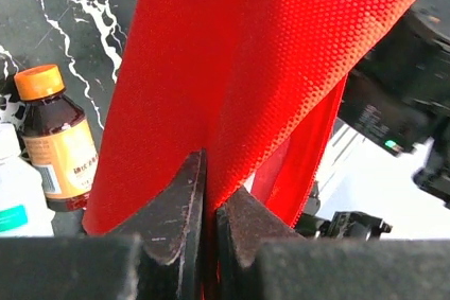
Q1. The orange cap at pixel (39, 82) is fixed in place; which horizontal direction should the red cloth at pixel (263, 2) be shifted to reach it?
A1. Left

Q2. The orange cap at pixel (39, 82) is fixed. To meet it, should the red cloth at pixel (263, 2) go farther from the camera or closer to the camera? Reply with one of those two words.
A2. Farther

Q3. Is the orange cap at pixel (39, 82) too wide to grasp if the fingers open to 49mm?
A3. No

